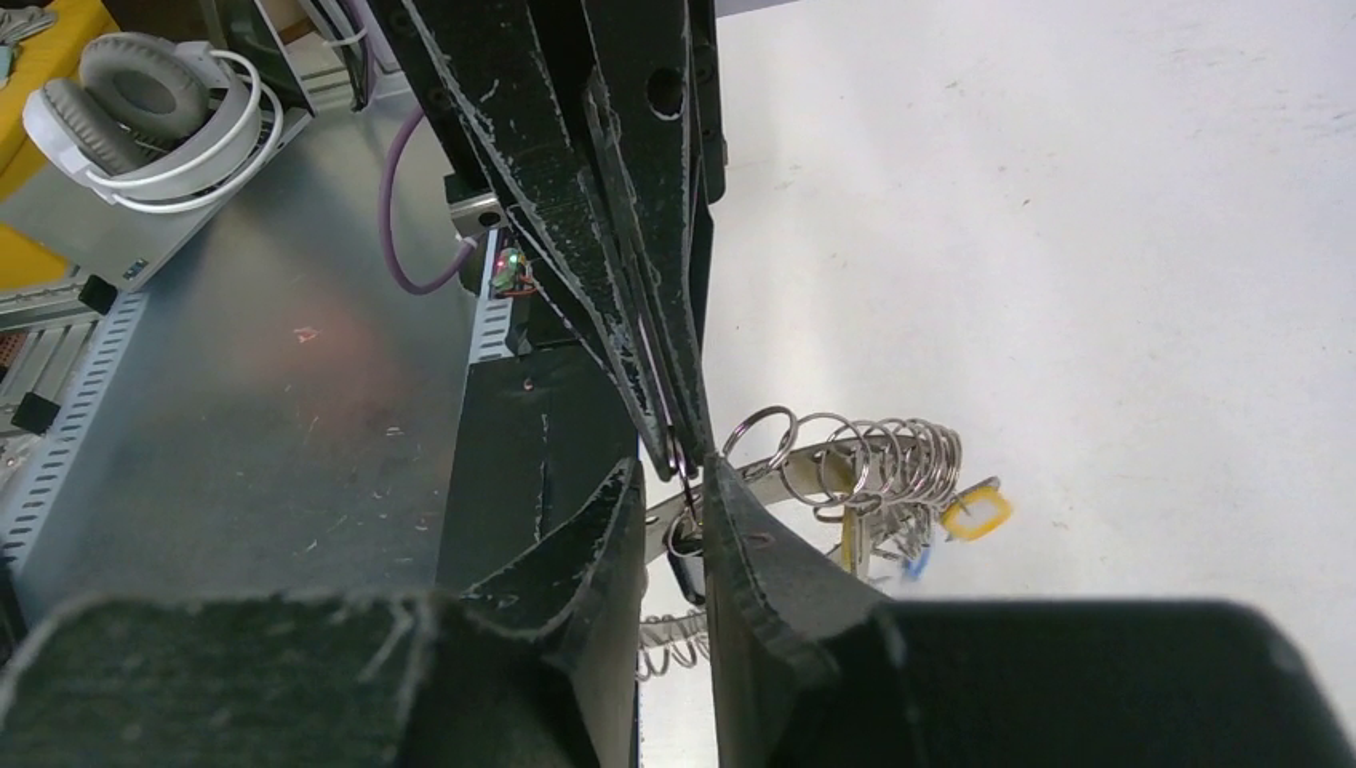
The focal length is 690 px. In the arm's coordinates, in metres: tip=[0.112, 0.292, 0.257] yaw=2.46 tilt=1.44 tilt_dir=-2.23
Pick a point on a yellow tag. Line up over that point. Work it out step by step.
Yellow tag: at (976, 512)
Spot straight below the gripper: (677, 478)
Error right in the image: about 0.111 m
Error up in the image: about 0.074 m, after correcting for the viewing angle (in raw pixels, the point is below the landing spot)
Image right, in the arm's axes = (cos(yaw), sin(yaw)) = (cos(2.46), sin(2.46)) = (-0.777, 0.630)
Image up, in the arm's axes = (-sin(yaw), cos(yaw)) = (-0.630, -0.777)
Move = error right * image right + error up * image up = 0.111 * (-0.777, 0.630) + 0.074 * (-0.630, -0.777) = (-0.133, 0.012) m
Goal = tip + move = (0.112, 0.292) + (-0.133, 0.012) = (-0.021, 0.304) m
Distance to move = sqrt((-0.133)^2 + 0.012^2) = 0.134 m
Already lined up (within 0.02 m)? 0.134 >= 0.02, so no
